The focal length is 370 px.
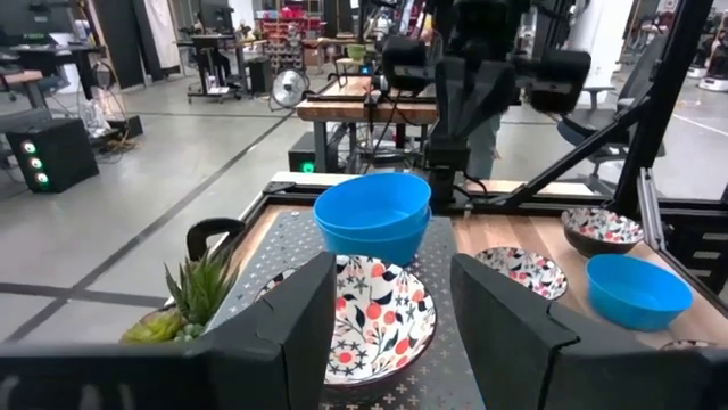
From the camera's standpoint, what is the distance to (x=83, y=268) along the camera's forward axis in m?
1.971

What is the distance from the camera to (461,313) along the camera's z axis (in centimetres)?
9.7

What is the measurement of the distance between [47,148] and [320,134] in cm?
221.2

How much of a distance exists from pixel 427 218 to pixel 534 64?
0.174 meters

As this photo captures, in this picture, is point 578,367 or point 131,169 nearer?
point 578,367

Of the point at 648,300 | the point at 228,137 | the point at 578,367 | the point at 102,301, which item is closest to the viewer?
the point at 578,367

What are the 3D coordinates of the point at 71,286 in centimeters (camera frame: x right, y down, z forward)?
(-149.0, 39.4, 183.6)

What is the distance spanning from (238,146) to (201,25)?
8.159 ft

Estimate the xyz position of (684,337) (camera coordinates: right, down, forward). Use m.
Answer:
(0.412, 0.168, 0.473)

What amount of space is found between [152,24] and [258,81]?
1.616 metres

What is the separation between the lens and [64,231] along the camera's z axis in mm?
2306

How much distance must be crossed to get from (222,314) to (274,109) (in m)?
5.108

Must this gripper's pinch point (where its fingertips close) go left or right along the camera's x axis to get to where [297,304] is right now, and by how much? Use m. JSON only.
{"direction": "left", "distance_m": 0.024}

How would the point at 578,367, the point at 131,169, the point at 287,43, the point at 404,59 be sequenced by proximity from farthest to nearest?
the point at 287,43, the point at 131,169, the point at 404,59, the point at 578,367

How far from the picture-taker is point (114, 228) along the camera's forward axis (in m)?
2.336

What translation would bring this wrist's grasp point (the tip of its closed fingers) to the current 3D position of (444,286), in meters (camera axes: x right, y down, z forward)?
(0.063, 0.055, 0.239)

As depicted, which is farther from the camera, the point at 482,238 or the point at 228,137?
the point at 228,137

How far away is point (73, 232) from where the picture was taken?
2293 mm

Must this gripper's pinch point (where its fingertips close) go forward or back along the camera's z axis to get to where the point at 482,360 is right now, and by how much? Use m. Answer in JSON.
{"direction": "back", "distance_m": 0.024}

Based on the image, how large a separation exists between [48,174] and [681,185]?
4477 mm

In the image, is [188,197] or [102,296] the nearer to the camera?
[102,296]

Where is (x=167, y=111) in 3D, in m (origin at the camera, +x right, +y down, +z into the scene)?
(-2.685, -1.312, 4.939)

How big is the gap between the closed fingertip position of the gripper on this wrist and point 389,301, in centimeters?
17.9

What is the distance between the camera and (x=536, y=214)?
2.494 ft

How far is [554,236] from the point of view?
0.694 m

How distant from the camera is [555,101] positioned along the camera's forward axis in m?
0.354

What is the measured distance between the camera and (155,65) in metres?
5.387
